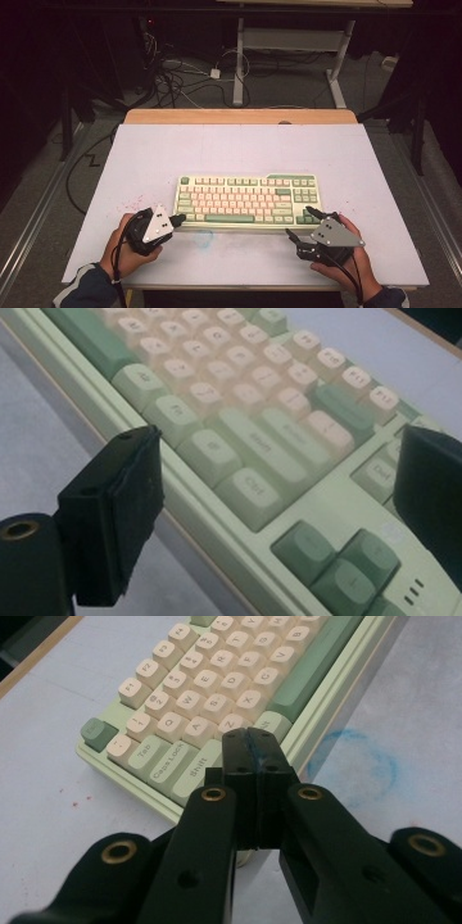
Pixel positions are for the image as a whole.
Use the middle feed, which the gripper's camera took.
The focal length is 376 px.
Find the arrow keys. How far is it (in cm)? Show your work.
Position in the image: (343, 566)
Opposite edges: (327, 608), (362, 574)
Apparent size = sqrt((362 - 327)**2 + (608 - 574)**2) = 49 px
Real size ~ 1.7 cm
Distance from the camera = focal length * real size / apparent size = 376 * 1.7 / 49 = 13.0 cm
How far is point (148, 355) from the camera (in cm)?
17.7
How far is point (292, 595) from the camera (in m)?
0.125
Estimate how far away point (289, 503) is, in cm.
14.9
